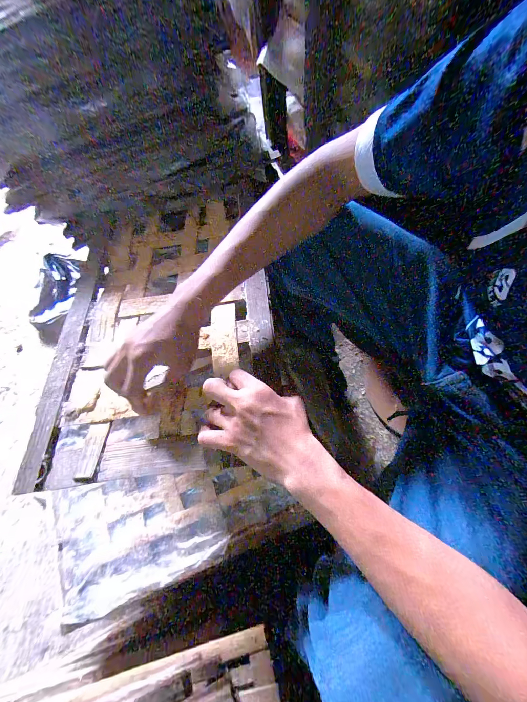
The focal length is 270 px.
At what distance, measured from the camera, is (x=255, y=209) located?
329 mm

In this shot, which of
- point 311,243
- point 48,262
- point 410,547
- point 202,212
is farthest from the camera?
point 48,262

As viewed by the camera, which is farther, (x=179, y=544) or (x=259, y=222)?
(x=179, y=544)

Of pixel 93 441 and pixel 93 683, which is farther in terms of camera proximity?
pixel 93 683

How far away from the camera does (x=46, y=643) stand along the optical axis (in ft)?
2.022

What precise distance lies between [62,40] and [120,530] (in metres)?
0.745

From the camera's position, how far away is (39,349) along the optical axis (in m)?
0.943

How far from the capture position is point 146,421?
0.338m

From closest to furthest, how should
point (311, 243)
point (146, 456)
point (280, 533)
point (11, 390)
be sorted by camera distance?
1. point (146, 456)
2. point (311, 243)
3. point (280, 533)
4. point (11, 390)

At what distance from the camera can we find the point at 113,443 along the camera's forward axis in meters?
0.333

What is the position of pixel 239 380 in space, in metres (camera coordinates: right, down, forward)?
(-0.027, 0.034, 0.304)

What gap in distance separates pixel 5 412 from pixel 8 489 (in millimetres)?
249

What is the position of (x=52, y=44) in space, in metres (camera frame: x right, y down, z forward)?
(-0.274, -0.398, 0.348)

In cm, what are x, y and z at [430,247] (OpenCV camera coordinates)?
(20.2, -12.5, 32.4)

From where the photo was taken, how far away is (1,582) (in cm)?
67.6

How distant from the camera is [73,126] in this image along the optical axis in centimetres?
47.3

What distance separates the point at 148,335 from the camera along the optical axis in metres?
0.308

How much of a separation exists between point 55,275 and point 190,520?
1012mm

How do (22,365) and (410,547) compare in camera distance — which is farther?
(22,365)

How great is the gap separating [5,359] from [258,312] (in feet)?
3.386

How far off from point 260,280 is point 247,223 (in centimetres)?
9.0

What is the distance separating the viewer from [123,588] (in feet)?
1.510

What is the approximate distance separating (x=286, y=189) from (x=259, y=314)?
16.0 cm
